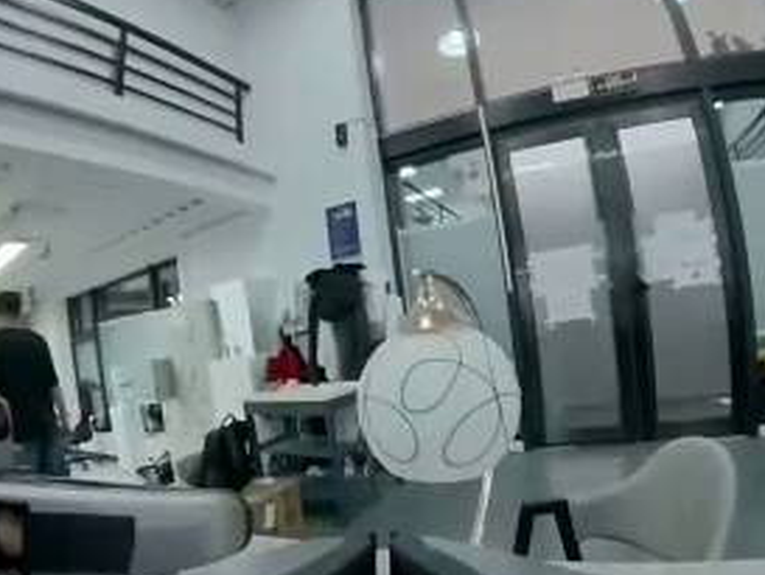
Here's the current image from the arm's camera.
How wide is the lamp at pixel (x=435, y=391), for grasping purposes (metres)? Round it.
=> 0.12 metres
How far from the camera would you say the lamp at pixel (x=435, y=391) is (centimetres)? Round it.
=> 28 centimetres
